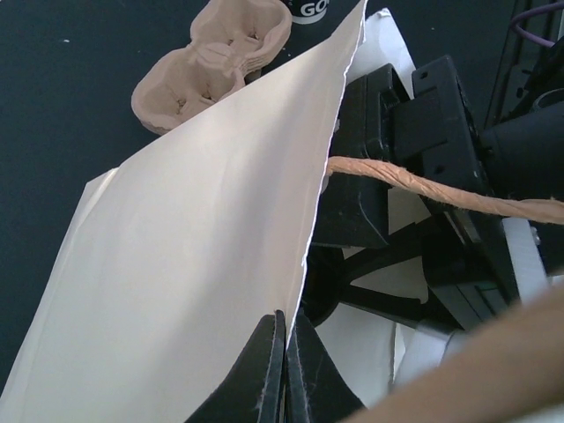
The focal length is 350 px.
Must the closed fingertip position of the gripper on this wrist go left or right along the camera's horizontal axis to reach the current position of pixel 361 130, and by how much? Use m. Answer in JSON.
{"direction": "right", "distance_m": 0.024}

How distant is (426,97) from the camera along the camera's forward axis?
0.365 feet

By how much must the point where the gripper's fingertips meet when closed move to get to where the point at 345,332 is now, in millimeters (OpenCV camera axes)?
(51, 65, 188)

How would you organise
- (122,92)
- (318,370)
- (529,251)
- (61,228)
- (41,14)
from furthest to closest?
(41,14)
(122,92)
(61,228)
(529,251)
(318,370)

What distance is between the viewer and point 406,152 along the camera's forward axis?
103 millimetres

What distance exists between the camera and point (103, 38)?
1.573ft

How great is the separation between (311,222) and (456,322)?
0.087 m

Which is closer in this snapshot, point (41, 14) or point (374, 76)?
point (374, 76)

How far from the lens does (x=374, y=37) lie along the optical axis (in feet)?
0.425

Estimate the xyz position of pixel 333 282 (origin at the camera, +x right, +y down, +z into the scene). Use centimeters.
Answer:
(2.8, 3.9, 19.5)

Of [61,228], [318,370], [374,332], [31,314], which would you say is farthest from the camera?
[61,228]

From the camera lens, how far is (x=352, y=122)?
0.115m

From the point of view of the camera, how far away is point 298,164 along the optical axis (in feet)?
0.423

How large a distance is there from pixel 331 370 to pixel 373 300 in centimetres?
12.6

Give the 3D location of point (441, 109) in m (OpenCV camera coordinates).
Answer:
(0.048, -0.032, 0.104)

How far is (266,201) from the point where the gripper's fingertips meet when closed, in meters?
0.060

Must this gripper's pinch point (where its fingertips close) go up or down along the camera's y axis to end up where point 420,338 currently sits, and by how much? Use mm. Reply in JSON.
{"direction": "down", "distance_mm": 20}

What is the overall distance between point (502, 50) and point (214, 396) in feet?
1.768

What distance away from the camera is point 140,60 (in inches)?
18.06

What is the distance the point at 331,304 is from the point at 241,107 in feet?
0.380

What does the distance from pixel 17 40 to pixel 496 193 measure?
630mm

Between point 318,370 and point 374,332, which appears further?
point 374,332

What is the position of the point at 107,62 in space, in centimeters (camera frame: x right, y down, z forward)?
(-23.6, -20.4, 46.0)

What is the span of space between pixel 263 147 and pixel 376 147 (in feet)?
0.217

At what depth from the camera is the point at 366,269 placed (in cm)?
18.6

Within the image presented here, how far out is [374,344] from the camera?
0.279 meters

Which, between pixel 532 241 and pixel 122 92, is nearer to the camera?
pixel 532 241
